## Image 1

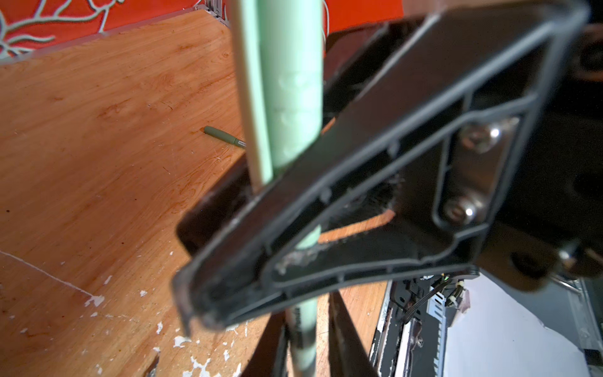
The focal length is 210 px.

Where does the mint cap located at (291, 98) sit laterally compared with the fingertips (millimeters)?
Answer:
left: 2
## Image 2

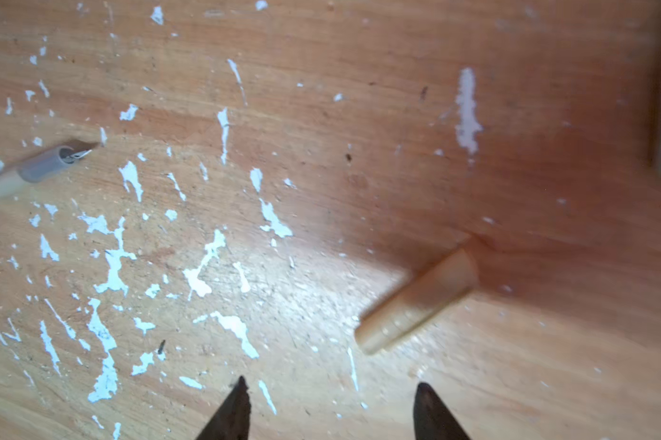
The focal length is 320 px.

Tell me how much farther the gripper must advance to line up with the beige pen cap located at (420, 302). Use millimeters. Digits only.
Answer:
38
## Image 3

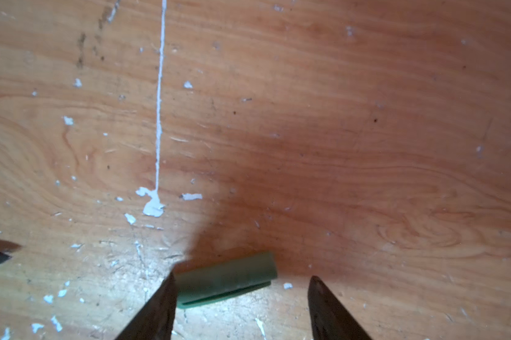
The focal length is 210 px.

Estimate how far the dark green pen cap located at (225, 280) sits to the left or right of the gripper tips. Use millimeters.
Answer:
left: 7
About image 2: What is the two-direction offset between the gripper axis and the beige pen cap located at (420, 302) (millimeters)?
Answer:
right: 37 / up: 2
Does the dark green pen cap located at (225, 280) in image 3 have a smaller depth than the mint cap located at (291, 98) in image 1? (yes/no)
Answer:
no
